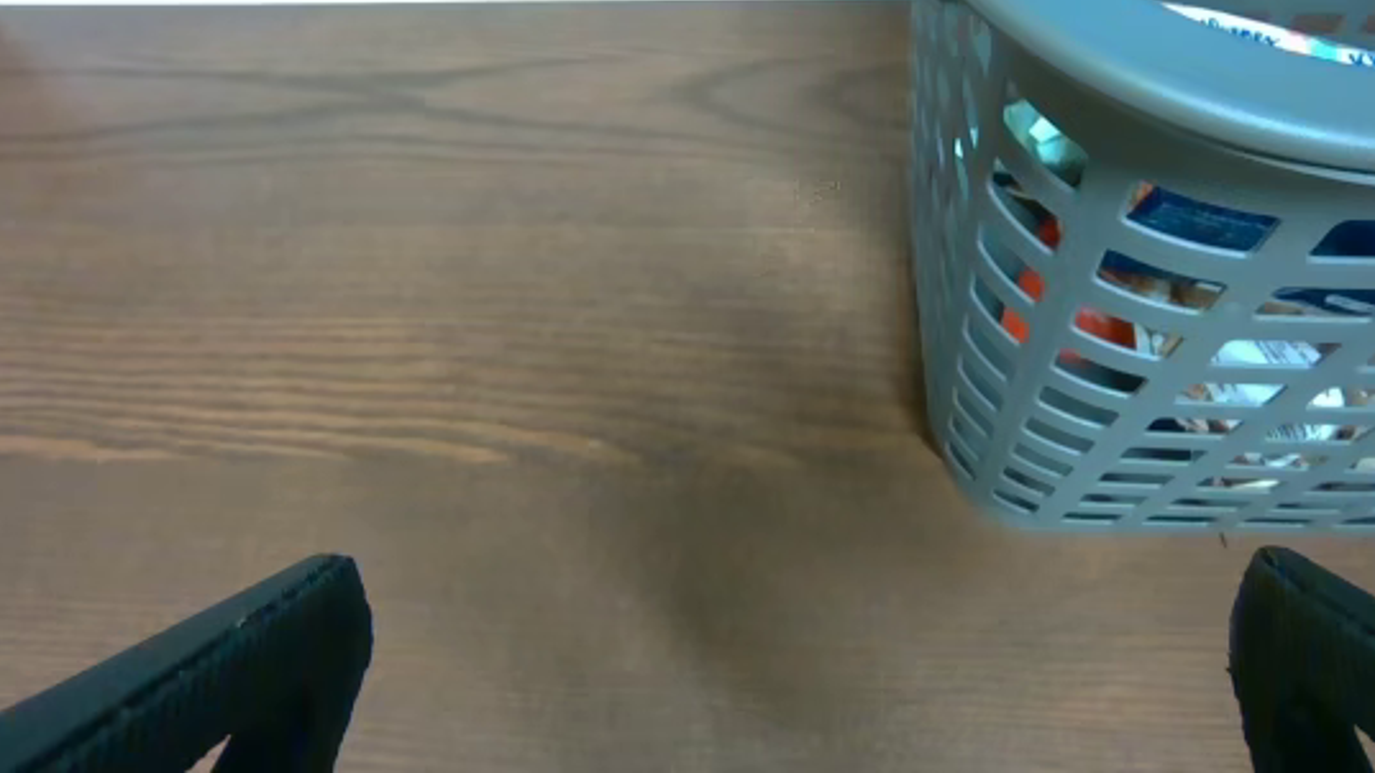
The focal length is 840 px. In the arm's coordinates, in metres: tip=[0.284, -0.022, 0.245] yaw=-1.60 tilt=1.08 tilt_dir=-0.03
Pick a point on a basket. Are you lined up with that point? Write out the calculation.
Basket: pixel (1245, 231)
Spot straight below the gripper: below the image
Offset right in the image ≈ 0.099 m
Offset up in the image ≈ 0.081 m
Image right, in the arm's axes = (cos(yaw), sin(yaw)) = (cos(-1.60), sin(-1.60)) = (-0.029, -1.000)
Image up, in the arm's axes = (-sin(yaw), cos(yaw)) = (1.000, -0.029)
Move = offset right * image right + offset up * image up = 0.099 * (-0.029, -1.000) + 0.081 * (1.000, -0.029) = (0.078, -0.101) m
Goal = tip + move = (0.284, -0.022) + (0.078, -0.101) = (0.362, -0.123) m
Distance to move = sqrt(0.078^2 + (-0.101)^2) = 0.128 m
Lined up (within 0.02 m)? 0.128 >= 0.02, so no
